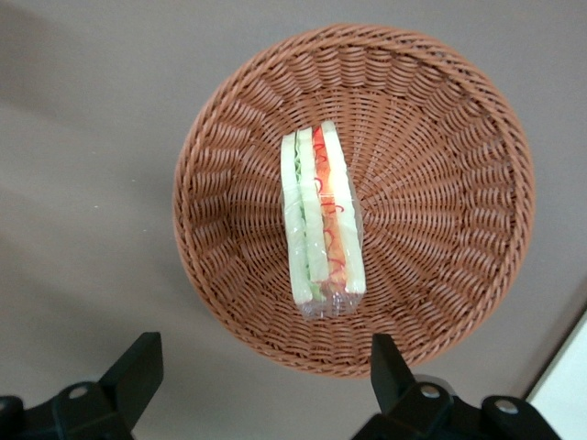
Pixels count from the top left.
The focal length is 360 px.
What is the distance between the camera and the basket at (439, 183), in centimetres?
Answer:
32.0 centimetres
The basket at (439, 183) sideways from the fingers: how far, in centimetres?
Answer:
right 14.3 centimetres
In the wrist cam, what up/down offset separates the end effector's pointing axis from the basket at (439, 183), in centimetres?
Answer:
up 6.2 centimetres
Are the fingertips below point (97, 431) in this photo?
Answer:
no
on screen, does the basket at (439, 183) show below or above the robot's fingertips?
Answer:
above
